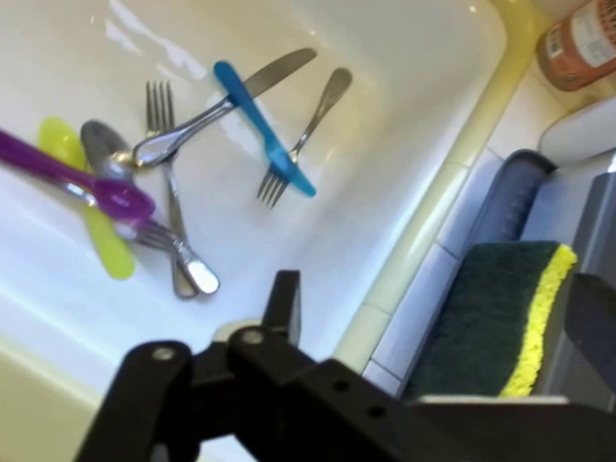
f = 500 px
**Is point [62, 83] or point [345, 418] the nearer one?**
point [345, 418]

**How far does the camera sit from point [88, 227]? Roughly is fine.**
463 mm

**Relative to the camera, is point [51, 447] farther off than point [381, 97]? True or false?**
false

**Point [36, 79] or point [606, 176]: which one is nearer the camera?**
point [606, 176]

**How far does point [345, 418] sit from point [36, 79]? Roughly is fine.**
490 mm

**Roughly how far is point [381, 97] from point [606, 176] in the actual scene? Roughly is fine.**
328 mm

